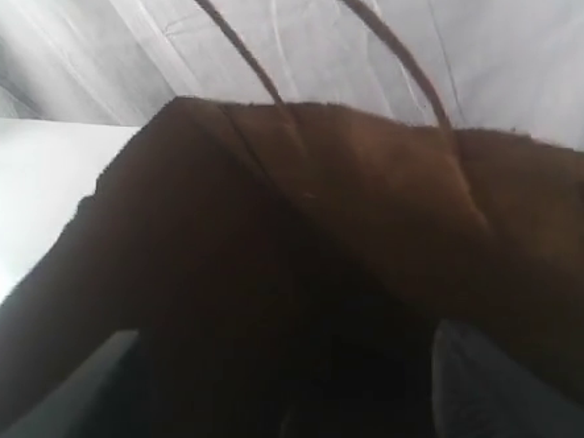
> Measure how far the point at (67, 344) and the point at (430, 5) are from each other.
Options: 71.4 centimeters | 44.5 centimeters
44.5 centimeters
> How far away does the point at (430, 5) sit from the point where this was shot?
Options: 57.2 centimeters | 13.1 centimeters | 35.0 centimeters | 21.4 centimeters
57.2 centimeters
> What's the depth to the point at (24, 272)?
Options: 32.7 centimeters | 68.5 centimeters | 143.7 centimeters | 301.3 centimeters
68.5 centimeters
